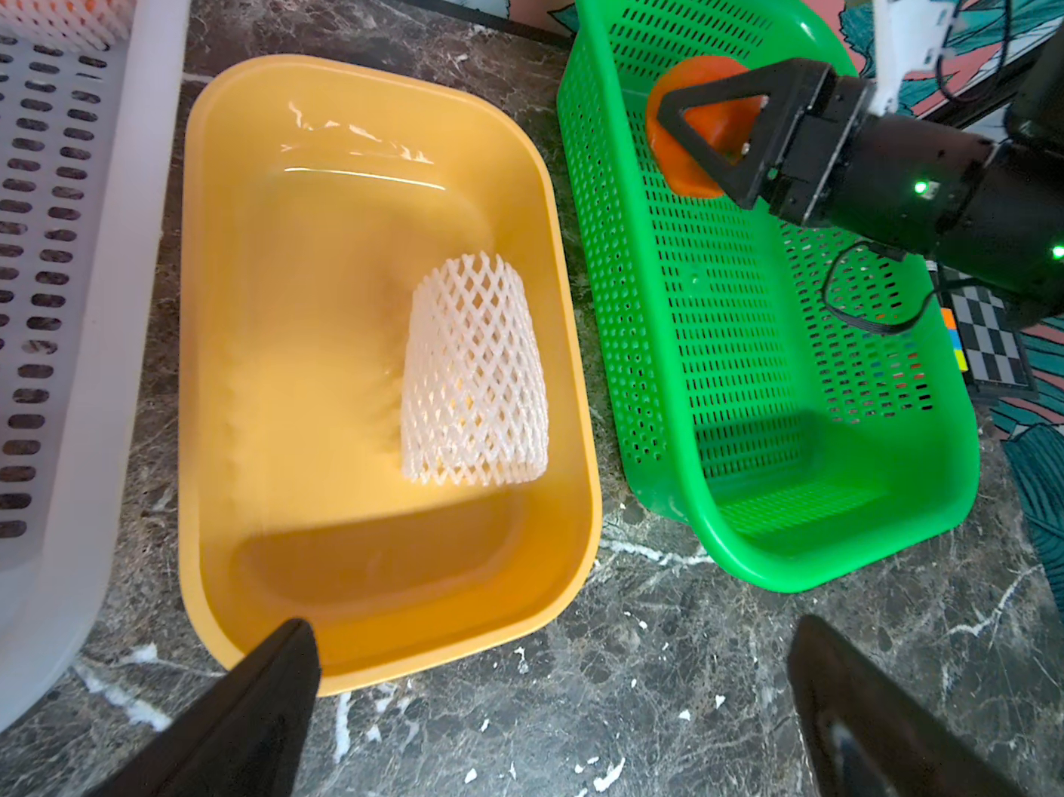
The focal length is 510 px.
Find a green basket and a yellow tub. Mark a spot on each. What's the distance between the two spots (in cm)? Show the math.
Green basket: pixel (794, 427), depth ≈ 40.5 cm
Yellow tub: pixel (357, 176), depth ≈ 28.8 cm
Difference across the image ≈ 34.0 cm
Depth difference = 40.5 - 28.8 = 11.7 cm
Total distance = √(difference across the image² + depth difference²) = √(34.0² + 11.7²) = 36.0 cm
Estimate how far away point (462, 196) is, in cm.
31.2
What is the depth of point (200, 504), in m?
0.171
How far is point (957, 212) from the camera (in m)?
0.234
